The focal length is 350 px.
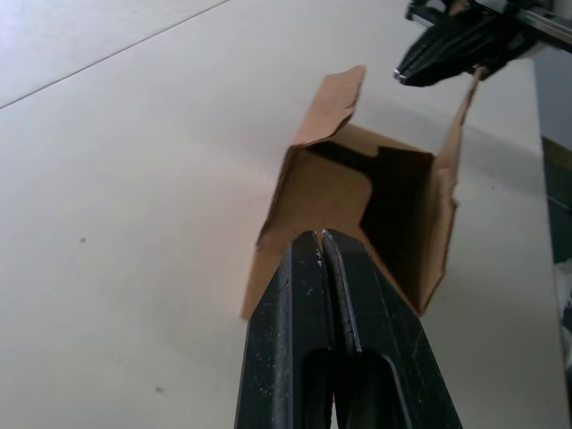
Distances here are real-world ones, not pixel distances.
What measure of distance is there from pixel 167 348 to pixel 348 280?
0.106 m

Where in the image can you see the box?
(313,192)

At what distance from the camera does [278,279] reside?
0.073 metres

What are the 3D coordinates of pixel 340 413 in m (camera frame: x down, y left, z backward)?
(0.034, -0.009, -0.059)

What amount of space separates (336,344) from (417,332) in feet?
0.048

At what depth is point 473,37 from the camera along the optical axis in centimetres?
20.0

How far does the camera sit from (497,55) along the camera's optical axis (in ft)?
0.687

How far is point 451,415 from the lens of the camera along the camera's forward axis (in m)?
0.052

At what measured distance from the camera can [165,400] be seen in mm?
131

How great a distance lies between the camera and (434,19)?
0.221 m

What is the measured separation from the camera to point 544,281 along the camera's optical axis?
232mm

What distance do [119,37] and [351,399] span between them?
1.058 feet

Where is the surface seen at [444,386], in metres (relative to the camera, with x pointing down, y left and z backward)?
(0.028, -0.026, -0.056)

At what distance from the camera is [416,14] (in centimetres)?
23.6

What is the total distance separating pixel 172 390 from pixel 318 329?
10.1 centimetres
